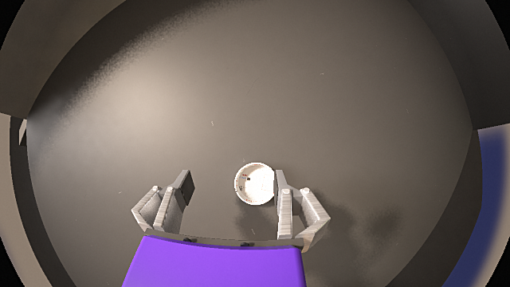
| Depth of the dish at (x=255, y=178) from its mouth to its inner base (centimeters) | 1.3 centimetres |
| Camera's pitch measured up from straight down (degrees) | 6° |
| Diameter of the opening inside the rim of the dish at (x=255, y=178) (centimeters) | 4.8 centimetres |
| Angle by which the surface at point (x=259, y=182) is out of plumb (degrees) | 90° |
